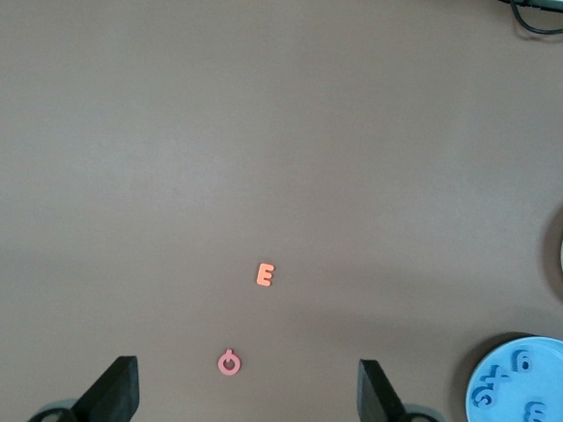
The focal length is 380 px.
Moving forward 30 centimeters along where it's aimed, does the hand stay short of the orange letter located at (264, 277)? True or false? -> True
